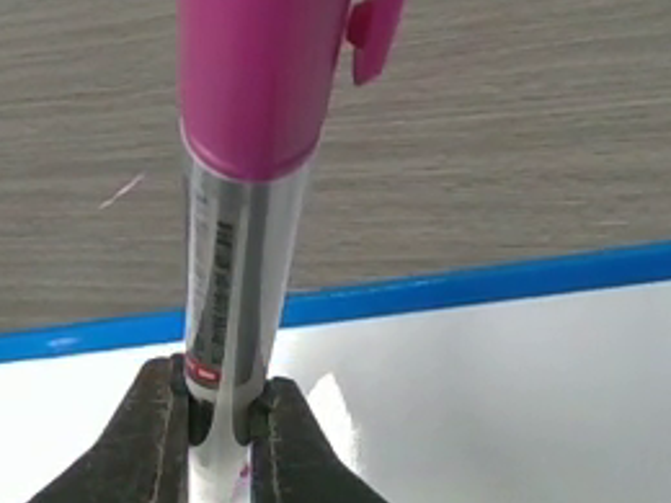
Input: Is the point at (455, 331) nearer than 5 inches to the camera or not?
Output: No
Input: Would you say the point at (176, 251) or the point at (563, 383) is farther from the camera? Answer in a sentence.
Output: The point at (176, 251), it's more distant.
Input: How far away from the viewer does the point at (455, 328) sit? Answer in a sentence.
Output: I'd say 6.7 inches.
